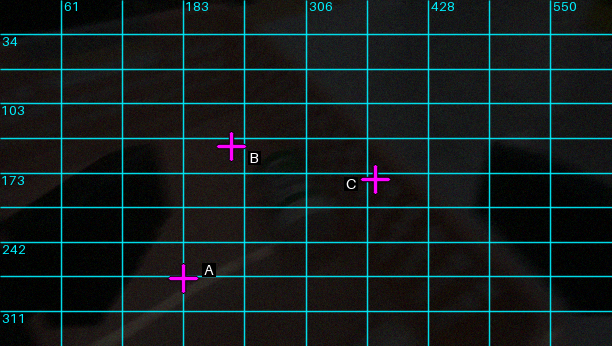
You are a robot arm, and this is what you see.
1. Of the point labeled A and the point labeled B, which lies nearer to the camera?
point labeled A
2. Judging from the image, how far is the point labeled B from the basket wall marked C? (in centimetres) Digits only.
14.1
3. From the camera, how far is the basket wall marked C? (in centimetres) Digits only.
16.8
